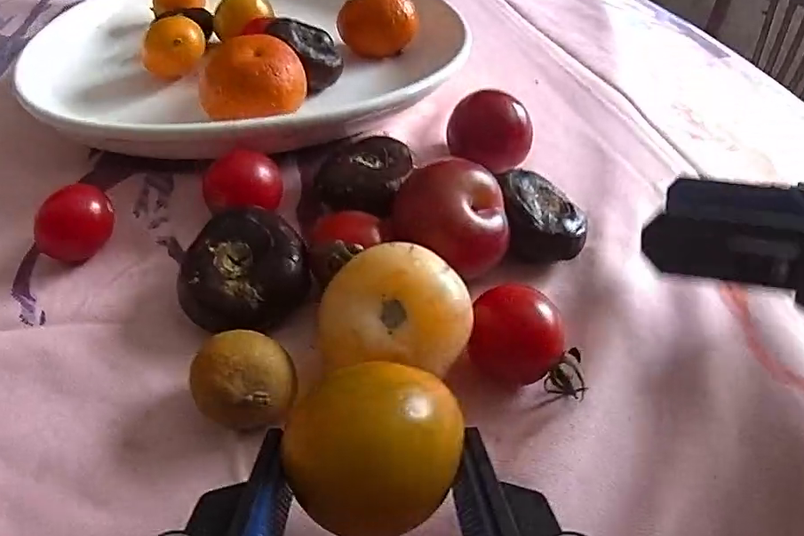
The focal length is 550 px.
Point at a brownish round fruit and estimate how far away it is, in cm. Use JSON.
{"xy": [242, 380], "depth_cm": 13.6}
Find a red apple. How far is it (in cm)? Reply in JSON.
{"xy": [452, 217], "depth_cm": 16.8}
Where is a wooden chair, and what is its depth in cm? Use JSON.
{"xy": [797, 37], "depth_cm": 64.6}
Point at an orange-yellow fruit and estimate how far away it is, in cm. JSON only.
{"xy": [375, 448], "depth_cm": 9.7}
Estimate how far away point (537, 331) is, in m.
0.148
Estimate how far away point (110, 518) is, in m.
0.125
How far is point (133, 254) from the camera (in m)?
0.190
